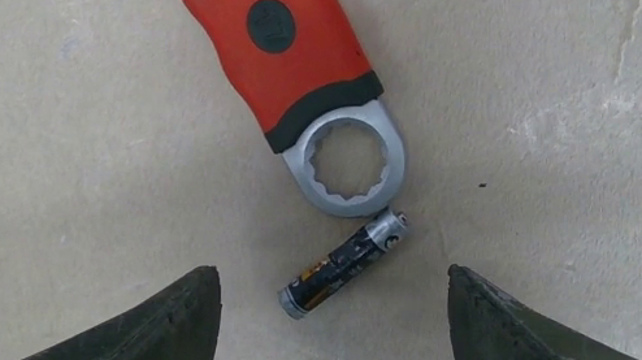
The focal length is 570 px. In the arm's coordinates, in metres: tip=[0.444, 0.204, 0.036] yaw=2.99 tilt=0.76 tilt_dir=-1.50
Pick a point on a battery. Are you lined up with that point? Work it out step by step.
Battery: pixel (372, 241)
Going straight down, the gripper lands at: (337, 276)
Gap right in the picture ≈ 0.010 m
Gap up in the picture ≈ 0.010 m
Picture right, in the arm's axes = (cos(yaw), sin(yaw)) = (cos(2.99), sin(2.99)) = (-0.989, 0.151)
Picture up, in the arm's axes = (-sin(yaw), cos(yaw)) = (-0.151, -0.989)
Move = gap right * picture right + gap up * picture up = 0.010 * (-0.989, 0.151) + 0.010 * (-0.151, -0.989) = (-0.011, -0.008) m
New position = tip + move = (0.444, 0.204) + (-0.011, -0.008) = (0.433, 0.196) m
Length of the move = sqrt((-0.011)^2 + (-0.008)^2) = 0.014 m
Lined up (within 0.02 m)? 0.014 < 0.02, so yes
